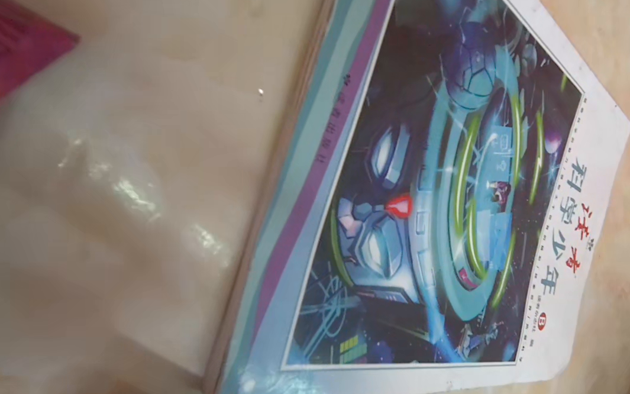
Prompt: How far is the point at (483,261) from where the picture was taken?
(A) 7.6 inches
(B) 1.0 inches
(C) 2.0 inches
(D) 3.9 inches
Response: (A)

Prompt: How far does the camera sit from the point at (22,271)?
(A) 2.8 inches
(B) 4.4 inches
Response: (B)

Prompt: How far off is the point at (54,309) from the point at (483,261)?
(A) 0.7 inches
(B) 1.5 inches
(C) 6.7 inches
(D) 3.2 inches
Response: (C)

